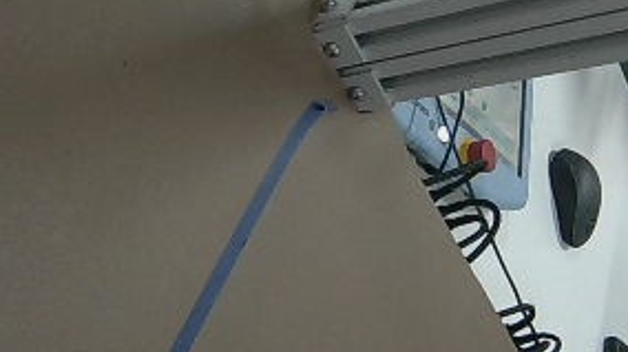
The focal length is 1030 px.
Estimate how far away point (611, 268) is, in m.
1.246
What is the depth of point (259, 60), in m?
0.538
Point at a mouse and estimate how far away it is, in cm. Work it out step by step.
Pixel: (573, 173)
Edge pixels: (569, 150), (585, 242)
Size in the image = √((585 − 569)² + (242 − 150)²) = 93 px
Real size ≈ 10.4 cm
Distance from the camera = focal length × real size / size in the image = 1030 × 10.4 / 93 = 115.2 cm
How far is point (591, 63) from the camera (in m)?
0.524
